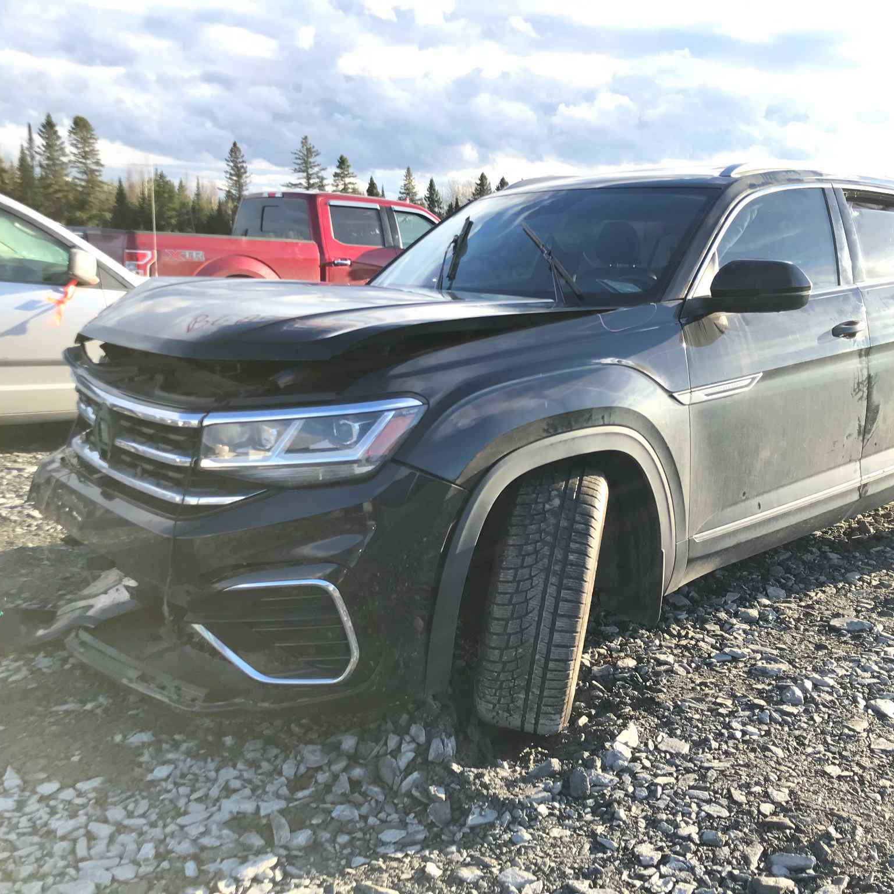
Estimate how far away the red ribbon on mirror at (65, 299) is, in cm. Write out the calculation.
Opposite edges: (76, 280), (56, 322)
True size ≈ 29.6 cm
Size in the image = √((76 - 56)² + (322 - 280)²) = 47 px
Focal length ≈ 900 px
Distance from the camera = focal length × true size / size in the image = 900 × 29.6 / 47 = 566.8 cm
